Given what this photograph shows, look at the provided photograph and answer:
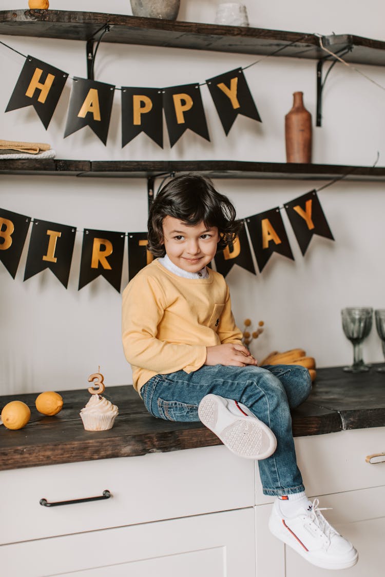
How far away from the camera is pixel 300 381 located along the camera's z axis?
153 centimetres

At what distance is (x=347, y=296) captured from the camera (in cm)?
222

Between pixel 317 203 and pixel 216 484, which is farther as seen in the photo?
pixel 317 203

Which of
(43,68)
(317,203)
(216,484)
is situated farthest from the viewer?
(317,203)

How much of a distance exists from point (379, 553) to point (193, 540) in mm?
516

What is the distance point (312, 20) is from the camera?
2104 millimetres

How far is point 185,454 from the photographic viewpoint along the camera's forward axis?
1.38 metres

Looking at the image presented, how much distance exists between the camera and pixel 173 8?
1768 mm

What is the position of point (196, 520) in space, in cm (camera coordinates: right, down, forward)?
(1, 52, 139)

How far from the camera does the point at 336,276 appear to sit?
220 cm

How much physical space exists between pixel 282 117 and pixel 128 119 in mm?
592

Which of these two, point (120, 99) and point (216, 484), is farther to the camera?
point (120, 99)

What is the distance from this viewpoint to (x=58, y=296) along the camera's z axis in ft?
6.13

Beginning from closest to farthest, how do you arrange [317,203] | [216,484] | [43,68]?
[216,484] → [43,68] → [317,203]

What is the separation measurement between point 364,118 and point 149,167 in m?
0.93

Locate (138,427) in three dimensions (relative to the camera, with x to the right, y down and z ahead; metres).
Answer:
(-0.12, 0.31, 1.40)

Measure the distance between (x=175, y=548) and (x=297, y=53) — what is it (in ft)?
5.04

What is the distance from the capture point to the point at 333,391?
1781 millimetres

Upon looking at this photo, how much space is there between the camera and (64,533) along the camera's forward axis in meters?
1.30

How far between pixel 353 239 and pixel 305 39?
71 cm

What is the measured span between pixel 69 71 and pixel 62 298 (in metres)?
0.67

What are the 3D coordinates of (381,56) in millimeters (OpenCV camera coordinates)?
(634, -780, 2088)

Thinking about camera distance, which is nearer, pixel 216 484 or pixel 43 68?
pixel 216 484
